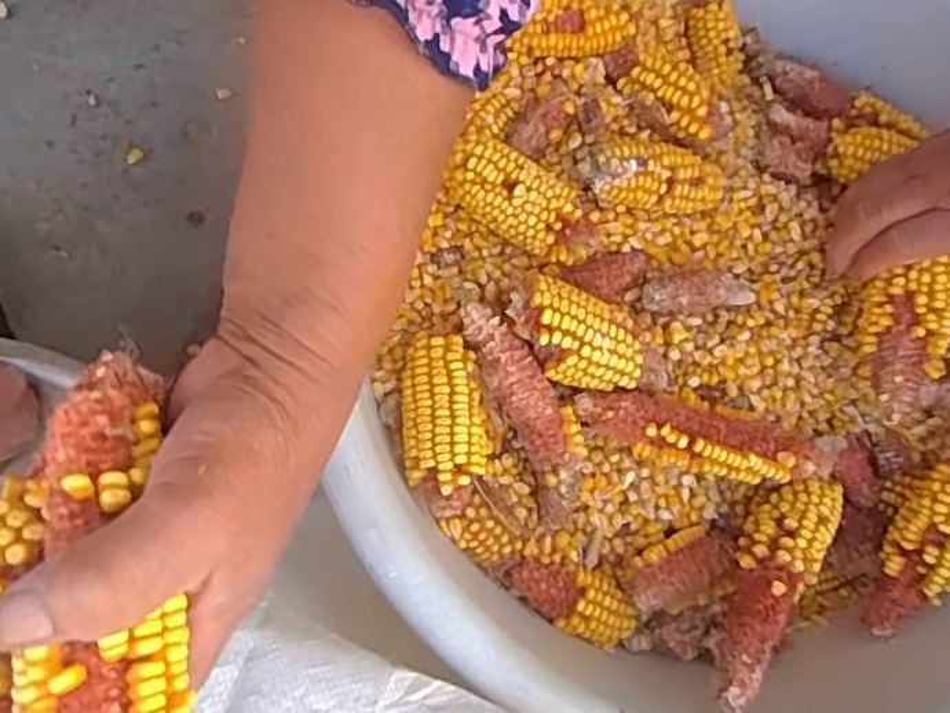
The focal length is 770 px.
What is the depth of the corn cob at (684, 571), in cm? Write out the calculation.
Edges: (630, 598), (732, 542)
Real size ≈ 6.5 cm
Size in the image = √((732 − 630)² + (598 − 542)²) = 116 px
Depth = focal length × real size ÷ size in the image = 770 × 6.5 ÷ 116 = 43.1 cm
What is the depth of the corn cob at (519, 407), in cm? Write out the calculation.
Edges: (470, 301), (565, 524)
Real size ≈ 13.0 cm
Size in the image = √((565 − 470)² + (524 − 301)²) = 242 px
Depth = focal length × real size ÷ size in the image = 770 × 13.0 ÷ 242 = 41.4 cm
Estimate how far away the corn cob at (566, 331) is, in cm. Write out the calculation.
Edges: (505, 311), (642, 376)
Real size ≈ 7.8 cm
Size in the image = √((642 − 505)² + (376 − 311)²) = 152 px
Depth = focal length × real size ÷ size in the image = 770 × 7.8 ÷ 152 = 39.5 cm
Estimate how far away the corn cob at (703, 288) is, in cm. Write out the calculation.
Edges: (638, 297), (754, 293)
Real size ≈ 6.6 cm
Size in the image = √((754 − 638)² + (297 − 293)²) = 116 px
Depth = focal length × real size ÷ size in the image = 770 × 6.6 ÷ 116 = 43.8 cm
